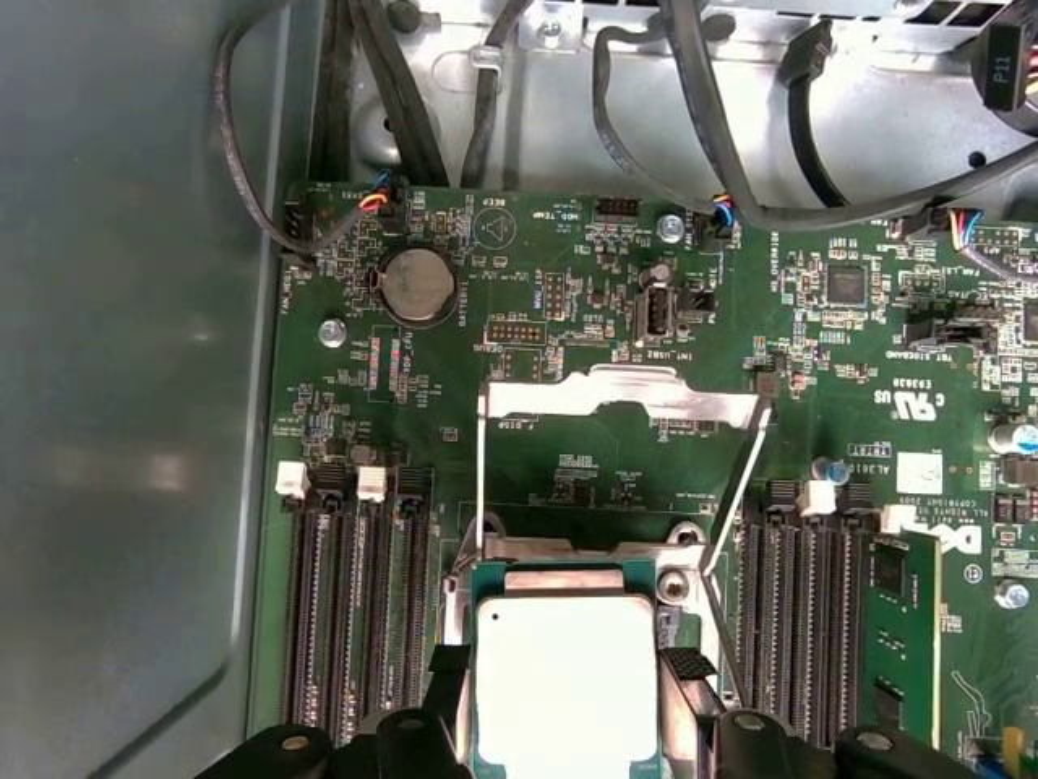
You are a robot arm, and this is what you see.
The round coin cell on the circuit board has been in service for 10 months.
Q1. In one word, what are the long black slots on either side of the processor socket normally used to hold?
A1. Memory

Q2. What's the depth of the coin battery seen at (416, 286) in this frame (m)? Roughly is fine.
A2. roughly 0.18 m

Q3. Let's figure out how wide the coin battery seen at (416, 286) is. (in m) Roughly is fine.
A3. roughly 0.02 m

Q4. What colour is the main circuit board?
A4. Green

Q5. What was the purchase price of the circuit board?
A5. The photo cannot show that

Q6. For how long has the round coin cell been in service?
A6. 10 months

